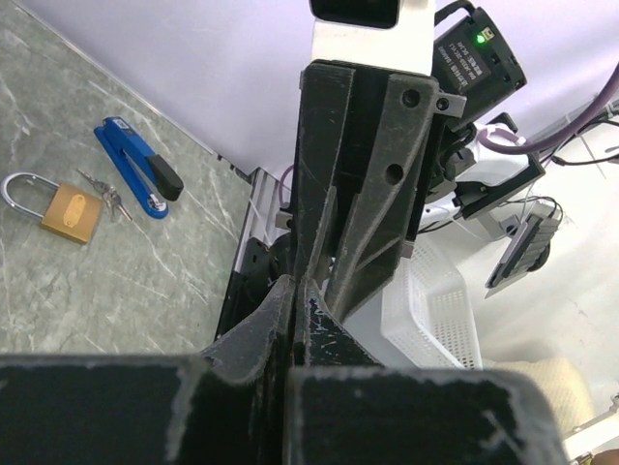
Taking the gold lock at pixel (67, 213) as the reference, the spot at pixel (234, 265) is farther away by 18cm.
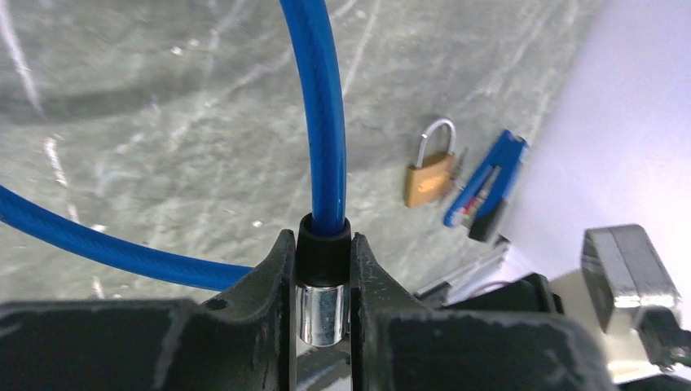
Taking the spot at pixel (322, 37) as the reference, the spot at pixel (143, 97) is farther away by 11cm.
